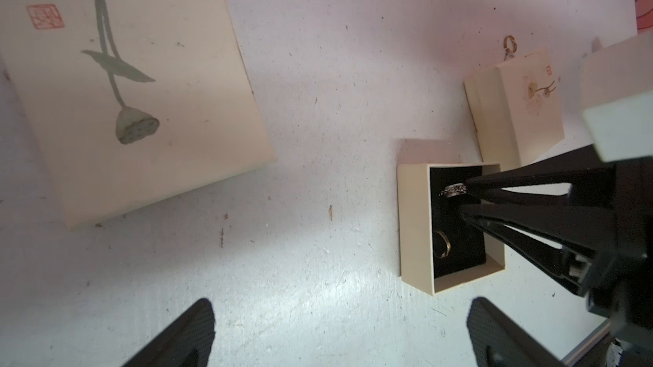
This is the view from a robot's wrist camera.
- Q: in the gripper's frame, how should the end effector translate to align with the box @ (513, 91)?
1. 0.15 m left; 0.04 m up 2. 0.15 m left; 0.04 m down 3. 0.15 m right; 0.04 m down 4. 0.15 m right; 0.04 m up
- 4
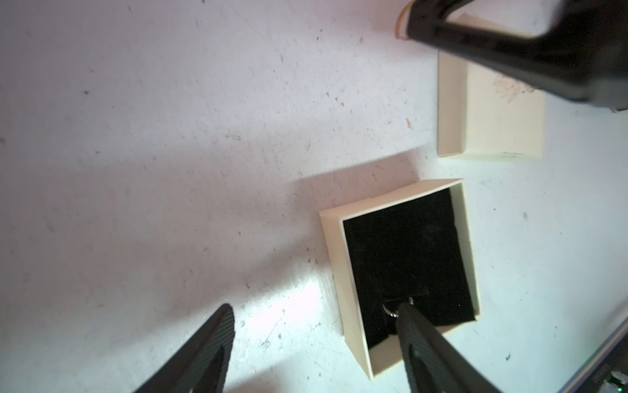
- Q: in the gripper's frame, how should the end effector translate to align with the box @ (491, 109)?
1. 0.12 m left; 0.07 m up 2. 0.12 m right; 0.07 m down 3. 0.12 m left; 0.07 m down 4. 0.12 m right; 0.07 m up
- 4
